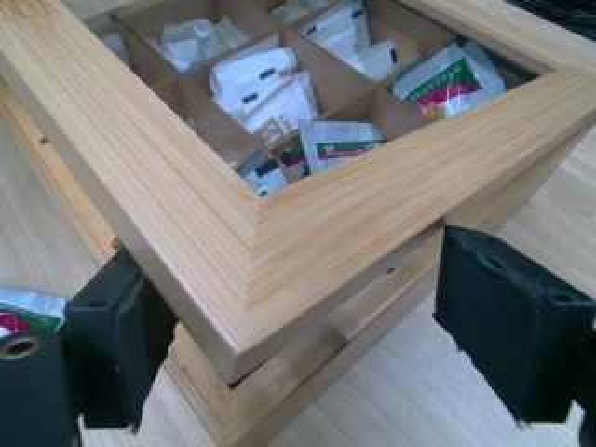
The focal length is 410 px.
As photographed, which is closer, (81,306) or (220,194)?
(81,306)

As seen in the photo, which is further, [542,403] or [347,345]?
[347,345]

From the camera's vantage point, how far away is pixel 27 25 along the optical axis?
0.415 ft

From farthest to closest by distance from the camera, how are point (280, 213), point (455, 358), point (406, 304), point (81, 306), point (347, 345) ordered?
point (455, 358), point (406, 304), point (347, 345), point (280, 213), point (81, 306)

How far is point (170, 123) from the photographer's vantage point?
96mm

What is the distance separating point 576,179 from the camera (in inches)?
10.78

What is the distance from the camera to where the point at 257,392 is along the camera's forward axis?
4.72 inches

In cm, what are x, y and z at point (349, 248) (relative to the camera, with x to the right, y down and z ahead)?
(1.0, 0.5, 8.1)

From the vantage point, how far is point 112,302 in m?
0.064

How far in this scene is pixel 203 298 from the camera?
6.8cm

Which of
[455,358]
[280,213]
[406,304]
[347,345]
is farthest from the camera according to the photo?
[455,358]

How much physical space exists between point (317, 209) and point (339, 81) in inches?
5.90

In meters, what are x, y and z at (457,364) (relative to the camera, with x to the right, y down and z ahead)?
(0.078, 0.069, 0.202)

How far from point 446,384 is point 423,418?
0.020 meters

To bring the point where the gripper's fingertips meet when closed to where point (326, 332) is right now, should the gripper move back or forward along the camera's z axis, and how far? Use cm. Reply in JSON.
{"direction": "forward", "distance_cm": 1.9}

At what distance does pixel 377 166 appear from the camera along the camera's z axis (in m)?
0.100

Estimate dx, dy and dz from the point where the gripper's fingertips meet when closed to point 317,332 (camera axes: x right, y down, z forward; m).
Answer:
(0.004, 0.028, 0.018)

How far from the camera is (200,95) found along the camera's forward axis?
0.632ft

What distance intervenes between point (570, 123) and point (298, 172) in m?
0.104

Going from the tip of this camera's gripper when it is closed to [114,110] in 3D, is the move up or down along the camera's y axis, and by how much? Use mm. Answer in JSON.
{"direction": "up", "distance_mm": 34}

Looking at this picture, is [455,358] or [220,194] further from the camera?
[455,358]

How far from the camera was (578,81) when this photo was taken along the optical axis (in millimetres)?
189

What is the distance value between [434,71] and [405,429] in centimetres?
17.8

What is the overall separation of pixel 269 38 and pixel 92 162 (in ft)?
0.550

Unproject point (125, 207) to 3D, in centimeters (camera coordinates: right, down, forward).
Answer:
(-3.4, -0.3, 7.7)

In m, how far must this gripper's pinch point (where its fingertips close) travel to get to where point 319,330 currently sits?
0.034
